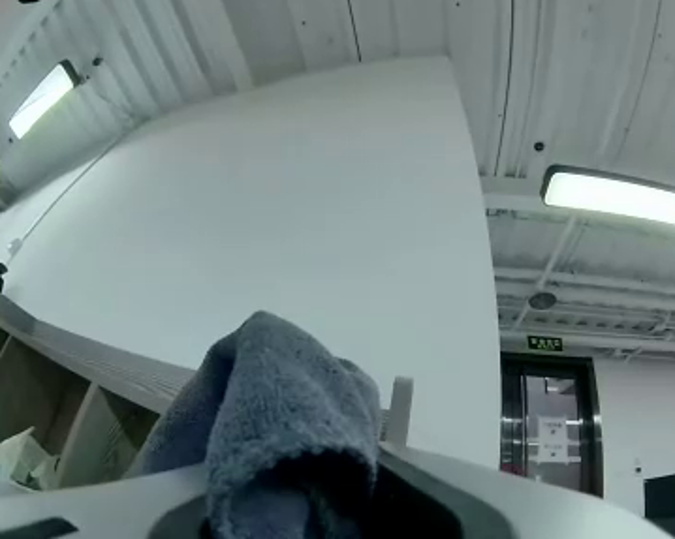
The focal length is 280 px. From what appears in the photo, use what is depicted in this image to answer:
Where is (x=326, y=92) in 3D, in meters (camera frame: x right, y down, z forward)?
(-0.042, -0.654, 0.980)

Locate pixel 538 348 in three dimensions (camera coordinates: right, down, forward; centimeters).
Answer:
(179.1, 66.0, 213.6)

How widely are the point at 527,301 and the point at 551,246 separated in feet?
1.535

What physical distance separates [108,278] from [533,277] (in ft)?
7.642

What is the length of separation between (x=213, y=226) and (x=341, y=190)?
0.846 ft

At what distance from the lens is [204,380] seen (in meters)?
0.095

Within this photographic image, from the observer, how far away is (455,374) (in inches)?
10.37

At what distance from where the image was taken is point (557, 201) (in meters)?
1.121

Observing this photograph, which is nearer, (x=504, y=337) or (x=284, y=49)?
(x=284, y=49)

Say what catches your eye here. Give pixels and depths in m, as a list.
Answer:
- cloth (286, 444): 0.060 m

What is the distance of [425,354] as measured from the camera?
286mm

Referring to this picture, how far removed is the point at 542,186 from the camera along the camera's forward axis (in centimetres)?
112.9

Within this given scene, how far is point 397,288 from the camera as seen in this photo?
1.147 ft

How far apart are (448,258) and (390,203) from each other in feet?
0.485

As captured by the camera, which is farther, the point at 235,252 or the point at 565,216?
the point at 565,216

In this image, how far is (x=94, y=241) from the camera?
26.43 inches

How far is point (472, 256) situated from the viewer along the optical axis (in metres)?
0.358

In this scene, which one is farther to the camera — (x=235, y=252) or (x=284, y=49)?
(x=284, y=49)
